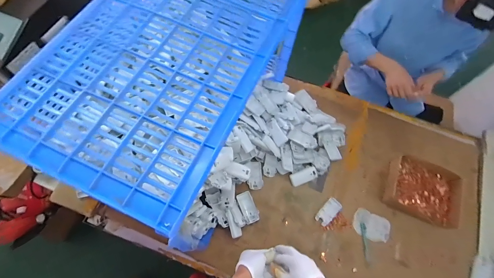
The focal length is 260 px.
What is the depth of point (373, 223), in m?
0.821
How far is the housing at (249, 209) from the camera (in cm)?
82.8
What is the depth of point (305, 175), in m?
0.865
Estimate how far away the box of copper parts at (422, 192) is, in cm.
86.0
